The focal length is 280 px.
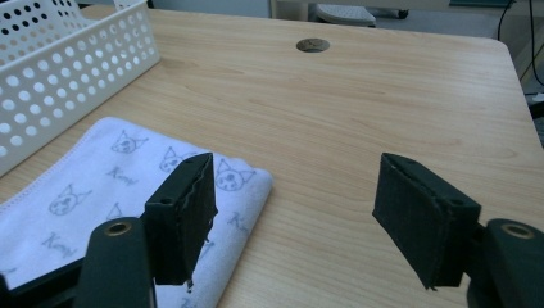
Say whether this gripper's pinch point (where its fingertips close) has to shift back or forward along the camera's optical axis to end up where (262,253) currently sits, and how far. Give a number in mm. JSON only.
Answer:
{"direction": "forward", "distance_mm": 75}

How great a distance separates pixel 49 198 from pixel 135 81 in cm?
21.1

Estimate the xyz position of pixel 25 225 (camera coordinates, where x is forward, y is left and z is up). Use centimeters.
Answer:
(18.9, 16.8, -4.9)

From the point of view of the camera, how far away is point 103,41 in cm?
31.0

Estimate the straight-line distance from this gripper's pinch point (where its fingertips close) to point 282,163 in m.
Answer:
0.132

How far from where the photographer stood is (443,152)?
9.50 inches

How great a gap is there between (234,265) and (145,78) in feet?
0.975

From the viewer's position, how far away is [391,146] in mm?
250

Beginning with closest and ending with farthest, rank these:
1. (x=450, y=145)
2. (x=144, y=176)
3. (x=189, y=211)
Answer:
(x=189, y=211)
(x=144, y=176)
(x=450, y=145)

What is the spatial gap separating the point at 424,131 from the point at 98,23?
13.84 inches

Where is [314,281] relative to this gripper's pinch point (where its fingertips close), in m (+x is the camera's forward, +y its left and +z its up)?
(0.060, -0.018, -0.073)

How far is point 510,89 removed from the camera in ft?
0.982

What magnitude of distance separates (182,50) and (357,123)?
0.970ft

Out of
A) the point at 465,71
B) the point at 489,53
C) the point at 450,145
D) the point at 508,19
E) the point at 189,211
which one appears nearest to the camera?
the point at 189,211

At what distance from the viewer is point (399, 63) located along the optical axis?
13.88 inches

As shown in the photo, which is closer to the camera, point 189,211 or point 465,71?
point 189,211

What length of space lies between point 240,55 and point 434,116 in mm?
262

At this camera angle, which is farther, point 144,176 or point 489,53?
point 489,53

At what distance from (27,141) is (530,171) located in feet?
1.465

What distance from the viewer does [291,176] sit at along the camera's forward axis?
233 millimetres

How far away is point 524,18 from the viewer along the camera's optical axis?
4.238 ft

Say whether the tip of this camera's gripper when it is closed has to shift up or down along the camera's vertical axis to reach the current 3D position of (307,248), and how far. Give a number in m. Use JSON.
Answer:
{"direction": "down", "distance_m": 0.057}

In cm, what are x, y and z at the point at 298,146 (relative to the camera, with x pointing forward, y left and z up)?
(25.8, -2.5, 0.6)

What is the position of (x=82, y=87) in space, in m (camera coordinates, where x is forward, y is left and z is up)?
(0.304, 0.207, 0.072)

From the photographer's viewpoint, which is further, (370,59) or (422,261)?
(370,59)

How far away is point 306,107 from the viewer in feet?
0.986

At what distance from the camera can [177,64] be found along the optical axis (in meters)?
0.394
